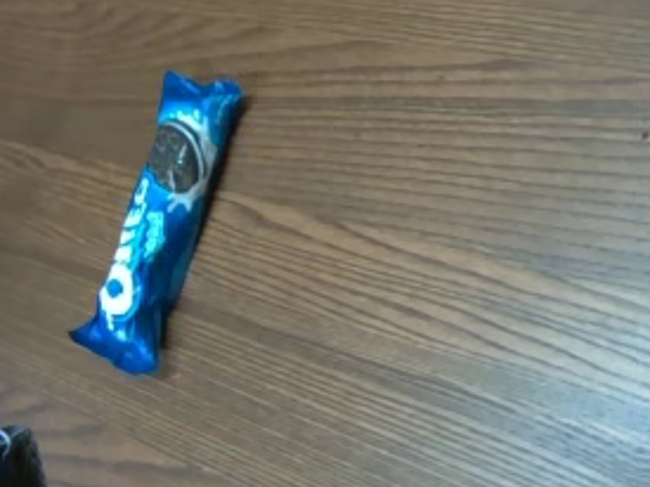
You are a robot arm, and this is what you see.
Straight-line distance, the surface at (648,67) to the surface at (637,67): 7 millimeters.
The surface at (13,79) is at a depth of 635 millimeters.
The surface at (637,150) and the surface at (452,34) are 139 millimeters apart.
Measured point to point, the surface at (13,79) and the surface at (343,242) are 338 millimeters apart.
